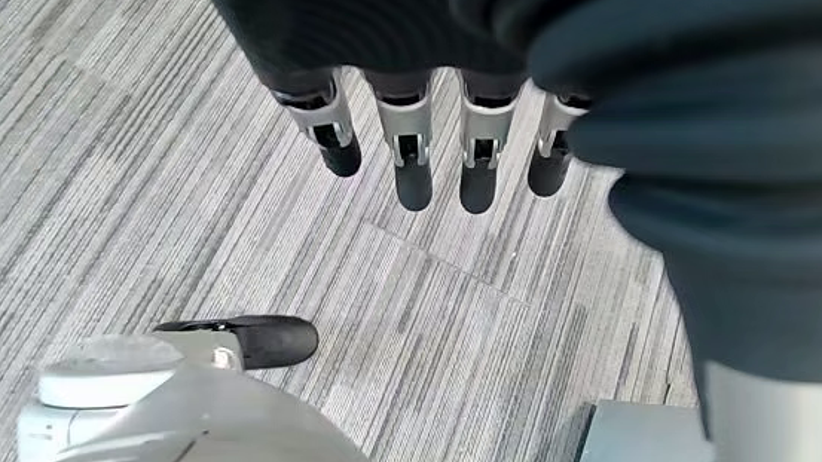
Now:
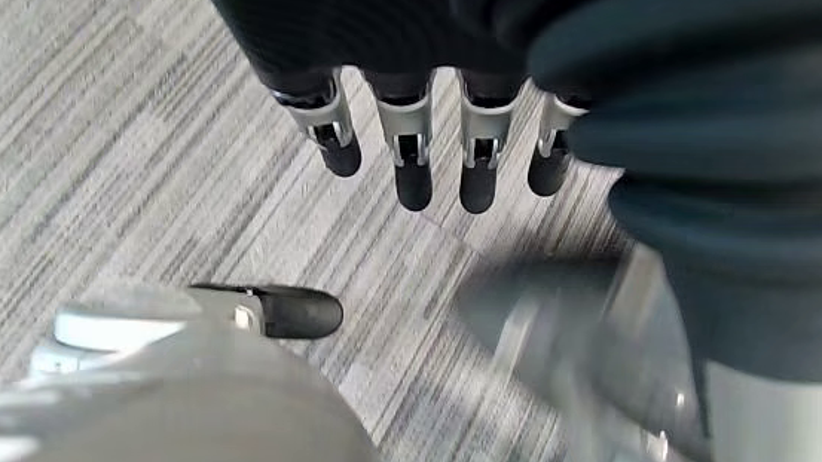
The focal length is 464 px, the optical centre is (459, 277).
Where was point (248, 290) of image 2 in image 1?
[220, 325]
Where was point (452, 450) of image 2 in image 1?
[440, 459]
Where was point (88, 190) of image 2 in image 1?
[43, 240]
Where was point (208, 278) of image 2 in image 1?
[177, 316]
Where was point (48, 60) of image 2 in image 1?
out of view
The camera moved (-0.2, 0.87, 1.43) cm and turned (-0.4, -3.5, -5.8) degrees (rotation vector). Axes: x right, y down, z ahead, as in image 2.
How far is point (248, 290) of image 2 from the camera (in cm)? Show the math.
Match in image 1: (220, 325)
Lens distortion: small
With the camera's turn undone = (220, 325) rotated by (0.4, 3.5, 5.8) degrees = (252, 298)
Parallax in y = 298 - 290 = 8 px, too small to triangulate
Depth by eye ≈ 52.3 cm
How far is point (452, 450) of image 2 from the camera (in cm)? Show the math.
Match in image 1: (440, 459)
Lens distortion: small
With the camera's turn undone = (440, 459) rotated by (0.4, 3.5, 5.8) degrees = (450, 454)
Parallax in y = 454 - 450 = 4 px, too small to triangulate
Depth by eye ≈ 59.5 cm
